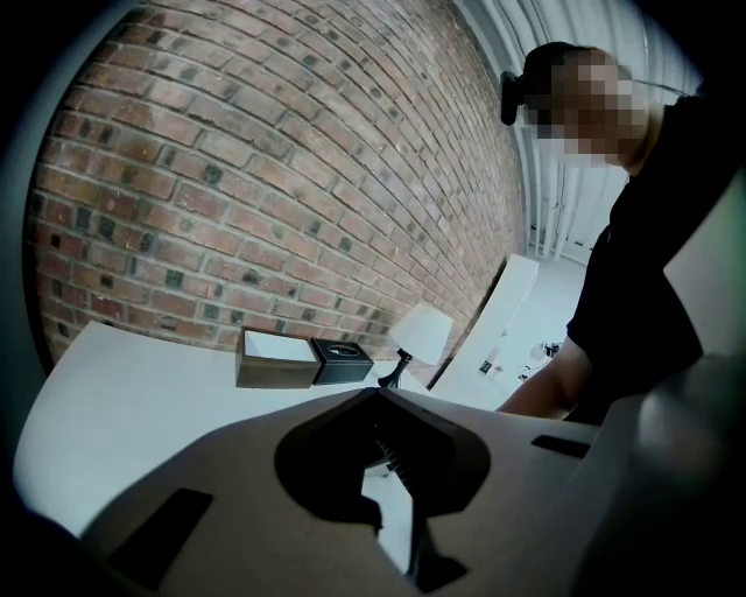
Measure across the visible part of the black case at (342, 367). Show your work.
Physical size ~ 13.8 cm
Opposite edges: (340, 342), (344, 383)
Size in the image = sqrt((344 - 340)**2 + (383 - 342)**2) = 41 px
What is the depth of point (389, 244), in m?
0.592
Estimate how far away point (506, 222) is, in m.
1.187
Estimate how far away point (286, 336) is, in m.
0.498
